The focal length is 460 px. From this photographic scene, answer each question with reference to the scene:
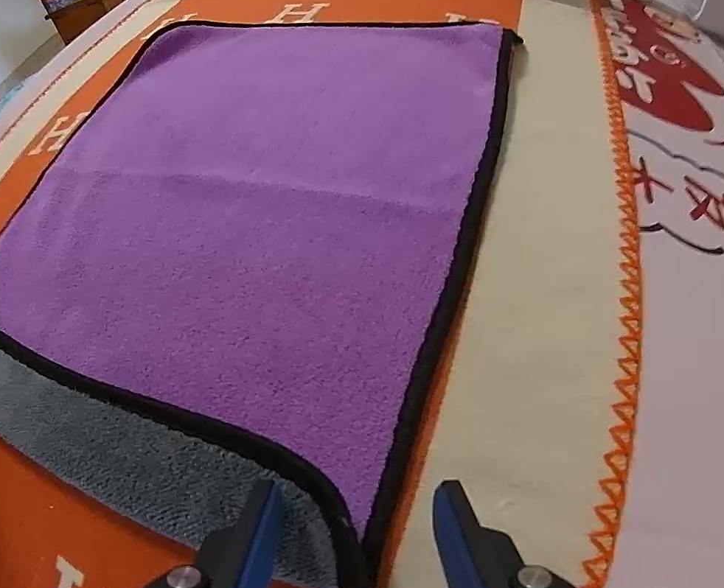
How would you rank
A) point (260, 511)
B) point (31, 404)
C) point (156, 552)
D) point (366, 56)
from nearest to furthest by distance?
point (260, 511) → point (156, 552) → point (31, 404) → point (366, 56)

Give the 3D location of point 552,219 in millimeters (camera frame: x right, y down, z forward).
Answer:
(88, -37, 196)

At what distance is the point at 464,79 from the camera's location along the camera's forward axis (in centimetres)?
25.2

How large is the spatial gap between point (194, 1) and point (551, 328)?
1.671 ft

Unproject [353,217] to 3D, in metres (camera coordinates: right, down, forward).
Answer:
(-0.004, -0.034, 0.199)

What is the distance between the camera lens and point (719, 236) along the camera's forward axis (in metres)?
0.190

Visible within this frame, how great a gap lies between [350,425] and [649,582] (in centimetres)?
12.7

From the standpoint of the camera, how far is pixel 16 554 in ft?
0.433

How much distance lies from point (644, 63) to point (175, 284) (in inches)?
14.98

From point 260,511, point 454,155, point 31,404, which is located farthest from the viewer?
point 454,155

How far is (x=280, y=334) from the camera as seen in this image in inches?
6.76

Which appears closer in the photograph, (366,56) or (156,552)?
(156,552)

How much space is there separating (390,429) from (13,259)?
250 millimetres

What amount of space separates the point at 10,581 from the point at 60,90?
0.437m

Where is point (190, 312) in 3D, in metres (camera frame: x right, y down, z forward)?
(-0.072, 0.006, 0.182)

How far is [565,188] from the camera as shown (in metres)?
0.207

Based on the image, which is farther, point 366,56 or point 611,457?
point 366,56

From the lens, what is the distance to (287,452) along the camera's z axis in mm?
126

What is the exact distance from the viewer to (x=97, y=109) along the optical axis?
29.7 cm

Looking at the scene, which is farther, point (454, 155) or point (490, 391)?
point (454, 155)

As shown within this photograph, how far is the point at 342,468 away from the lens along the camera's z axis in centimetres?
14.2

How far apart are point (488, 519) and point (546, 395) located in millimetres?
50

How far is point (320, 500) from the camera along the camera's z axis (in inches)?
4.62
